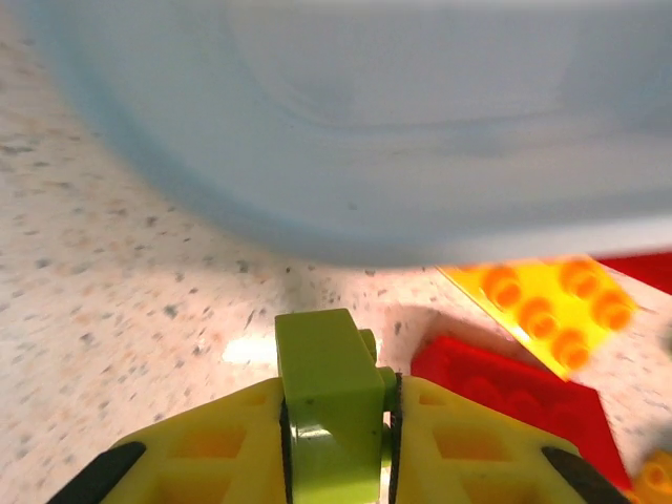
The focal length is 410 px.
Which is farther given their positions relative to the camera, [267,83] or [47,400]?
[47,400]

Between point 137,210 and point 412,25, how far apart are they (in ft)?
0.300

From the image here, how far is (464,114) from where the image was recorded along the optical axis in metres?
0.115

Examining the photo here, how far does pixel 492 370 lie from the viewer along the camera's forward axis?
12.5 centimetres

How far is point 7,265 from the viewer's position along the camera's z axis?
0.118 metres

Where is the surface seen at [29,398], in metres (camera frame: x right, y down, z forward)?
(-0.099, 0.048, 0.131)

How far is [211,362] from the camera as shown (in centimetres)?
13.3

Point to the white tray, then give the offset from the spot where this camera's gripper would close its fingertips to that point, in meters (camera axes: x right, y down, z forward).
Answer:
[420, 158], offset (0.023, -0.061, 0.026)

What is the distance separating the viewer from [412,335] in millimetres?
137

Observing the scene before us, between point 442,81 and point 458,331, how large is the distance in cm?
7.9

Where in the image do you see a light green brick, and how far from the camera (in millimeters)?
[328, 383], 81 millimeters

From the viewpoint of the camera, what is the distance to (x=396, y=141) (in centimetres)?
11.7

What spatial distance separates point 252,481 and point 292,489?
0.114 feet

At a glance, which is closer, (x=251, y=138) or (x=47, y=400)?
(x=251, y=138)

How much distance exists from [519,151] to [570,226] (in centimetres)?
7.1

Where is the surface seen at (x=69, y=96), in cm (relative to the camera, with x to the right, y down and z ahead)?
(-7.0, -4.1, 10.7)

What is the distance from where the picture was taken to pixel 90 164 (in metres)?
0.112

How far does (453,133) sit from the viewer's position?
0.382ft

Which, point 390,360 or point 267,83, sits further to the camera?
point 390,360
